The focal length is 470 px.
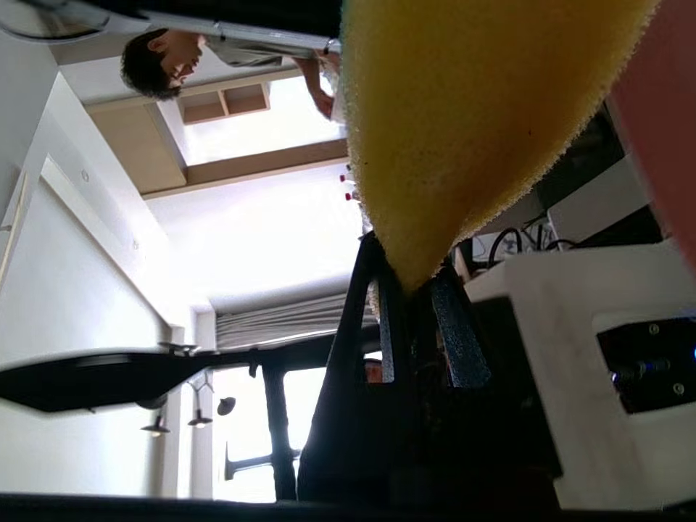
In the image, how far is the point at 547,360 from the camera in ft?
0.795

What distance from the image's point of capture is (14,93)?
7.748ft

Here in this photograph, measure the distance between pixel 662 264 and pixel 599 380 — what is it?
0.117 metres

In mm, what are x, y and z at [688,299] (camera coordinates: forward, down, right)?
(307, 26, 230)

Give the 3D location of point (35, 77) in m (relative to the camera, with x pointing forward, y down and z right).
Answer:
(2.528, -0.992, -1.691)

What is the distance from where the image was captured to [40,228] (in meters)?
2.684

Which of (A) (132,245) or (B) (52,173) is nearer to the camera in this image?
(B) (52,173)

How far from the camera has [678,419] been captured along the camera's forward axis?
0.259 m

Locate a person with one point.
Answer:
[159,57]

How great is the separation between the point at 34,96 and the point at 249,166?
61.76 inches

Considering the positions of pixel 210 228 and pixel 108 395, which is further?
pixel 210 228

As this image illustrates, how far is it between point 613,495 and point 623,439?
3.0cm

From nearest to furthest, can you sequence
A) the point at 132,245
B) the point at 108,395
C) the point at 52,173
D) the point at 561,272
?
the point at 108,395
the point at 561,272
the point at 52,173
the point at 132,245

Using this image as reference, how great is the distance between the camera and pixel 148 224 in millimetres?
3774

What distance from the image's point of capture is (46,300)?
2735mm

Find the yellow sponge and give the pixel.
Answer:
(463, 117)

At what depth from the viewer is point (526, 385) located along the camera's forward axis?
0.240m

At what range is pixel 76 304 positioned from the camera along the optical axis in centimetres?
301.0

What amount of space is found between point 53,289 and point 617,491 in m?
3.190
